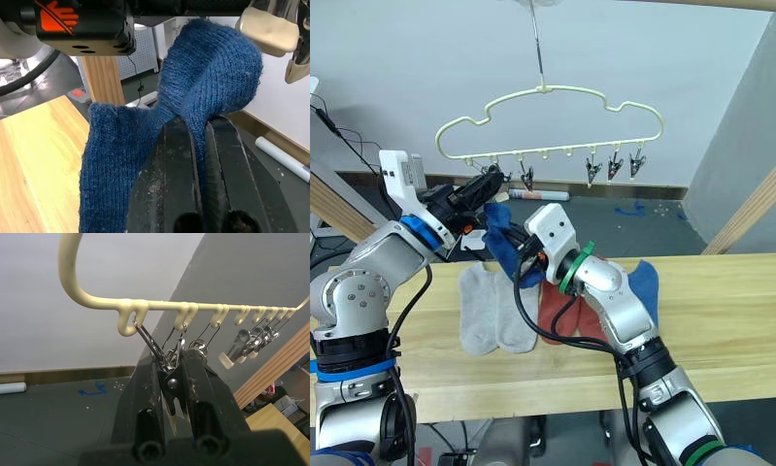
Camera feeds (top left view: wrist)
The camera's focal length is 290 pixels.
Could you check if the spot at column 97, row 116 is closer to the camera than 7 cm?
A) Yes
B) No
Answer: B) No
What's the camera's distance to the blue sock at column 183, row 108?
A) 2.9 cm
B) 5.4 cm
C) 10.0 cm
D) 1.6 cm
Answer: C) 10.0 cm
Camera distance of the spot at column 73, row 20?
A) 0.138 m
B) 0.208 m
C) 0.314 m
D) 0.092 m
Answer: D) 0.092 m
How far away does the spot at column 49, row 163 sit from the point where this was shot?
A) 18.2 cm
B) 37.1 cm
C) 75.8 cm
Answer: B) 37.1 cm
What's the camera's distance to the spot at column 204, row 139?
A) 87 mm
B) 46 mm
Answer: A) 87 mm
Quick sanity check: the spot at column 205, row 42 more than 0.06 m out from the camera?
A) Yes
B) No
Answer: A) Yes
